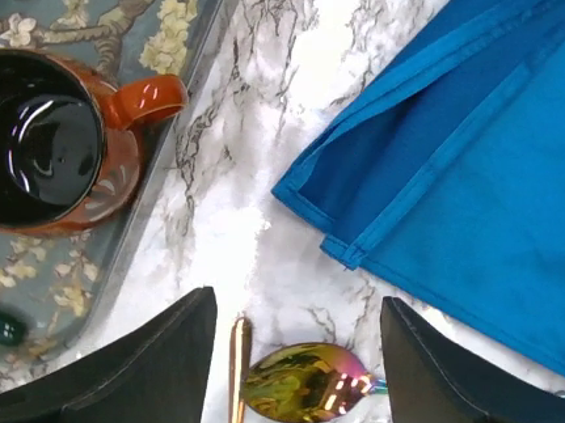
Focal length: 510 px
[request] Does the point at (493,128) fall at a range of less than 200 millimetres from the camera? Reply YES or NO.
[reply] NO
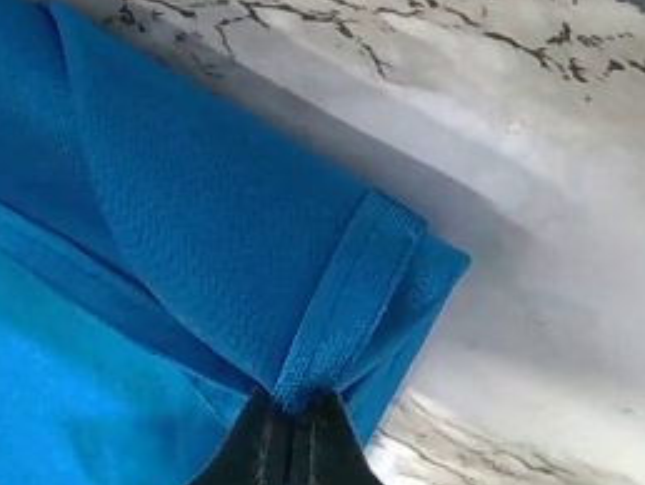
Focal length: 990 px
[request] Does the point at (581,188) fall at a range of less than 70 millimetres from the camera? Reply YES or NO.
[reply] NO
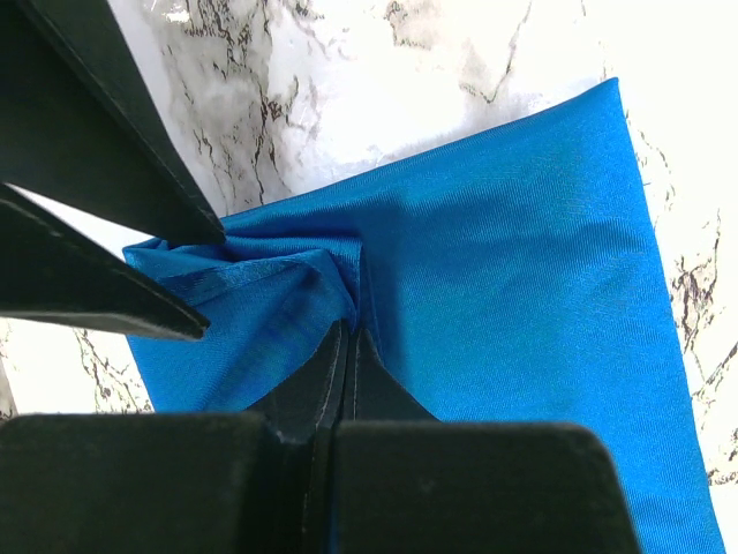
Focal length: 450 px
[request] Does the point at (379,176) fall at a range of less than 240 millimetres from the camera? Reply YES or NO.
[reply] YES
